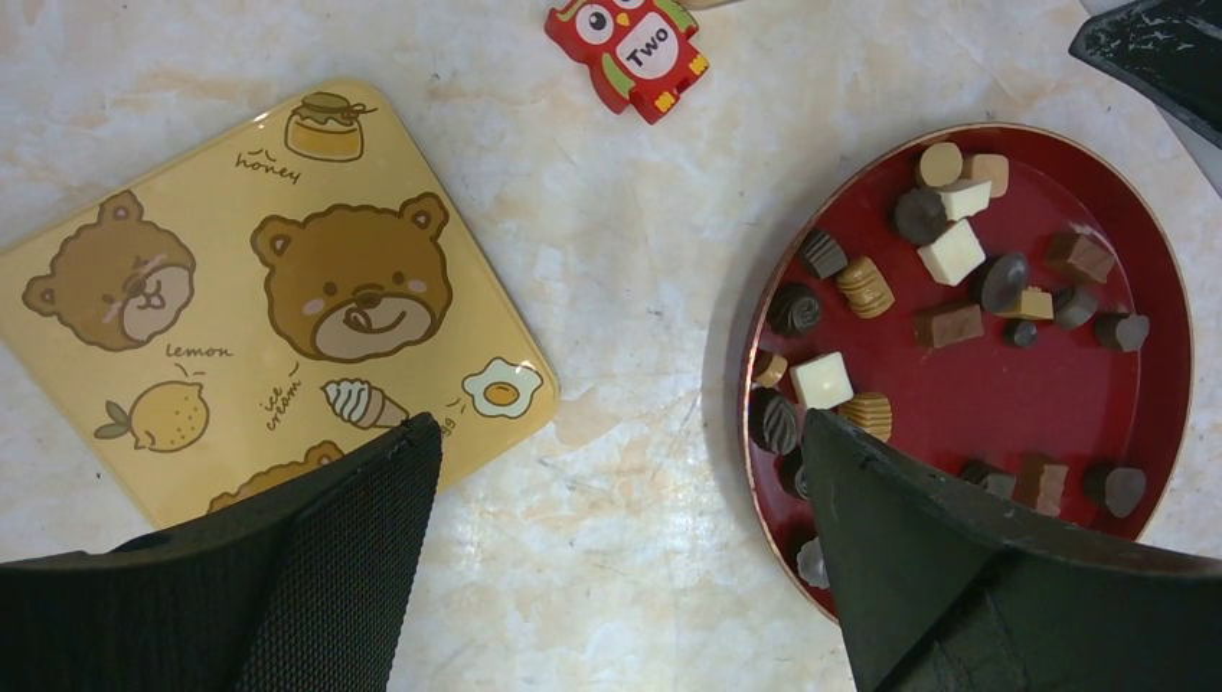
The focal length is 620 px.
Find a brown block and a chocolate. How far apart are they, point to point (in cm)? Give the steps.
Brown block: at (948, 325), depth ≈ 34.6 cm
Chocolate: at (770, 410), depth ≈ 32.7 cm
Gap in the image plane ≈ 11.4 cm
Depth gap = 34.6 - 32.7 = 1.9 cm
Distance = √(gap in the image plane² + depth gap²) = √(11.4² + 1.9²) = 11.6 cm
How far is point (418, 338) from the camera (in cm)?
28.5
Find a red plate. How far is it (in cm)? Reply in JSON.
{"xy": [1080, 402], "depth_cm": 39.3}
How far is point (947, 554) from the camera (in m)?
0.083
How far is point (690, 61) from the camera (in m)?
0.297
